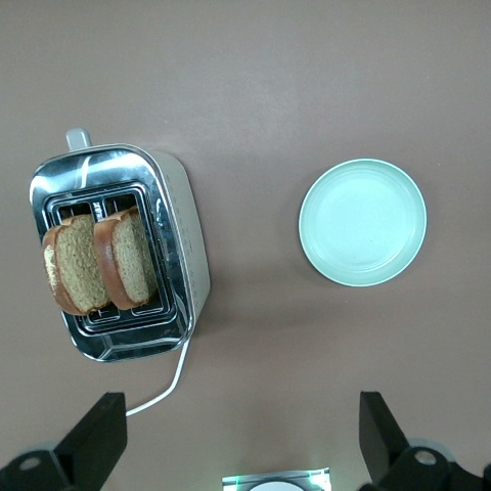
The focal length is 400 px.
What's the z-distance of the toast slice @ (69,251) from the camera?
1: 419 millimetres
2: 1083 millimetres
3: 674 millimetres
1
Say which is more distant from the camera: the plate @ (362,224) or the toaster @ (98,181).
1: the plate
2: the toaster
1
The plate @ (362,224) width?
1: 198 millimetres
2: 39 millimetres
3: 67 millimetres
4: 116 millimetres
1
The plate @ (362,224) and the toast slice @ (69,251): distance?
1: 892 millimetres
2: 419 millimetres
2
